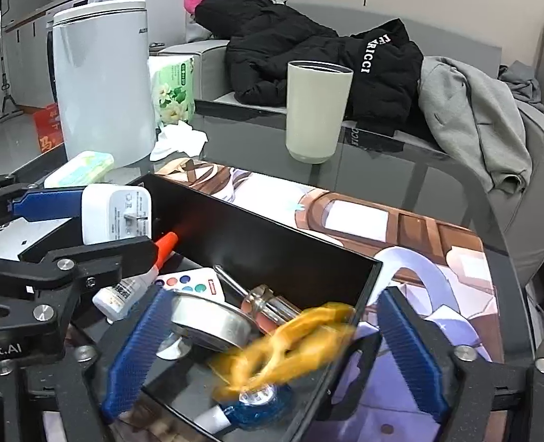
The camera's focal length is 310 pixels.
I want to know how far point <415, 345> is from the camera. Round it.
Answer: Point <415, 345> lies at roughly 8 cm from the camera.
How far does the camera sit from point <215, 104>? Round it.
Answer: Point <215, 104> is at a depth of 61 cm.
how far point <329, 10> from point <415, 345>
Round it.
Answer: Going straight from point <329, 10> to point <415, 345> covers 144 cm.
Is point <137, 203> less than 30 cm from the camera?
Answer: yes
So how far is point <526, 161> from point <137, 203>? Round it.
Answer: The straight-line distance between point <526, 161> and point <137, 203> is 86 cm.
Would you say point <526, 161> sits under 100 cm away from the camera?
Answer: yes
